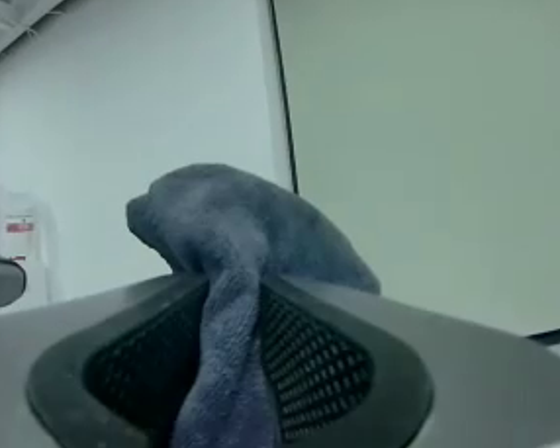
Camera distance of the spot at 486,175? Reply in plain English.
The spot at 486,175 sits about 0.96 m away.
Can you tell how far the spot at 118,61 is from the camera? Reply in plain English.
The camera is 1.24 m from the spot at 118,61.
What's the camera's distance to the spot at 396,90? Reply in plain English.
It's about 1.01 m away.
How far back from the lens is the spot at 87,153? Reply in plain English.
1.38 m or so.
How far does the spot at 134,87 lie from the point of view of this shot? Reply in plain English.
The spot at 134,87 sits about 1.22 m away.
